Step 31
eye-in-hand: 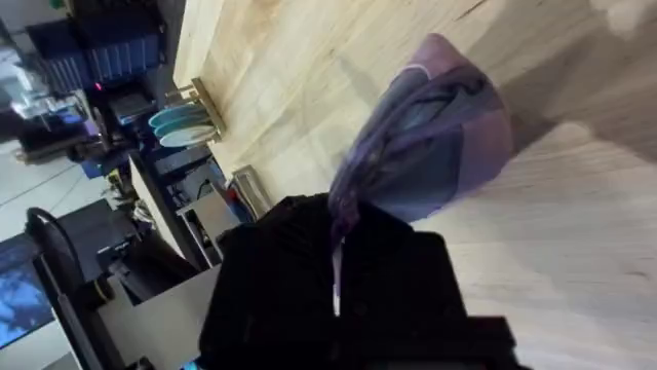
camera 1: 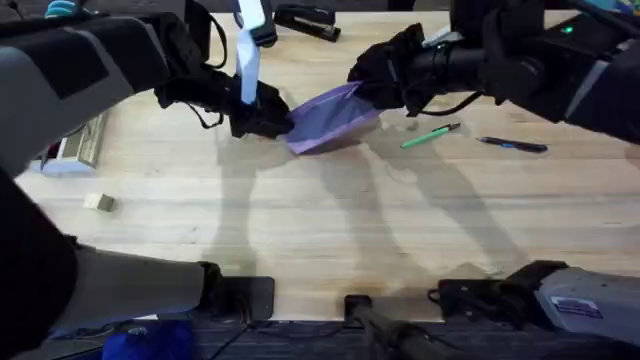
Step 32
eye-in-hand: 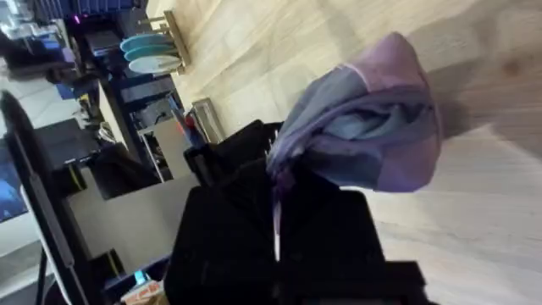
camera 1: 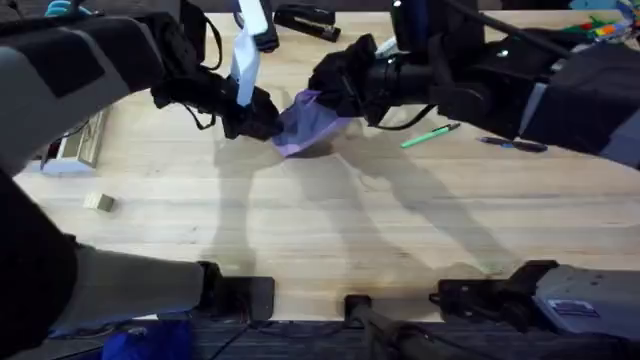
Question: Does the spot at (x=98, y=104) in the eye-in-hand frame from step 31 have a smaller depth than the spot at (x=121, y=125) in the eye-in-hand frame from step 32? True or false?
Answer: false

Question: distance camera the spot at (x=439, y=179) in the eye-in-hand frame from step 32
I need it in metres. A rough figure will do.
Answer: 0.3 m

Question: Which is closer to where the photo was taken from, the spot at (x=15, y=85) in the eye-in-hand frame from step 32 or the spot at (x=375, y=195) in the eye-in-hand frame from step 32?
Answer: the spot at (x=375, y=195) in the eye-in-hand frame from step 32

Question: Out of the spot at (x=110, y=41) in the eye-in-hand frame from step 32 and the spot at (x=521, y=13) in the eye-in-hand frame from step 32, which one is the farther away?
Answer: the spot at (x=110, y=41) in the eye-in-hand frame from step 32

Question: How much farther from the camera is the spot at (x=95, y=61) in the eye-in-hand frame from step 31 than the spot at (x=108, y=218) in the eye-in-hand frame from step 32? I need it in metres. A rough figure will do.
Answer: 3.2 m

